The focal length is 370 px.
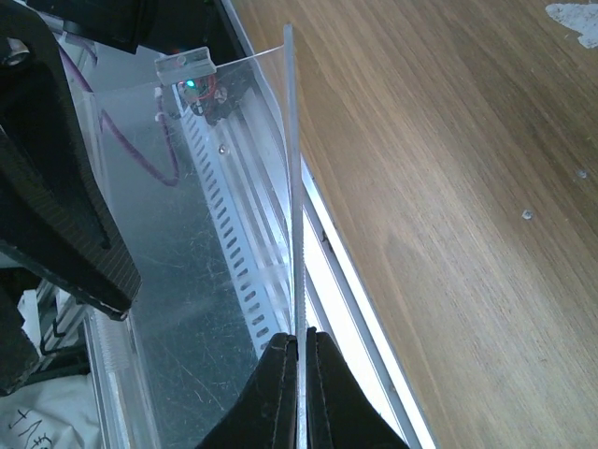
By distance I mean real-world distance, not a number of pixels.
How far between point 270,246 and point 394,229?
0.11 meters

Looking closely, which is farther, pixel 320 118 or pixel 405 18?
pixel 320 118

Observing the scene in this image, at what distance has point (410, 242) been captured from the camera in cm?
22.1

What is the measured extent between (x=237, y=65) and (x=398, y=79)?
16.4cm

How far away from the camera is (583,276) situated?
163 mm

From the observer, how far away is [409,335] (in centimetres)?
22.1

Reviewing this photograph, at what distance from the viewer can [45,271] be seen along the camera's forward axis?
77 millimetres

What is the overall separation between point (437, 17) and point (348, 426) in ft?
0.75

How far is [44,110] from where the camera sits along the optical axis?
0.10 m

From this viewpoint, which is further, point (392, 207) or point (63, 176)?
point (392, 207)

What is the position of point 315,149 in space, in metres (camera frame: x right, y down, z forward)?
(0.011, -0.057, 0.275)

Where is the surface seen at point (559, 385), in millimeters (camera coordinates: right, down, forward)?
(121, 75, 169)

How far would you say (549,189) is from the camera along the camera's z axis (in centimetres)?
17.2

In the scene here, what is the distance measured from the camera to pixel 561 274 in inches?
6.64

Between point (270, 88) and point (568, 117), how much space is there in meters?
0.21

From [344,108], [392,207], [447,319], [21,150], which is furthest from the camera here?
[344,108]

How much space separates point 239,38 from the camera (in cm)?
33.5

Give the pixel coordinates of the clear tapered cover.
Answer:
(210,187)
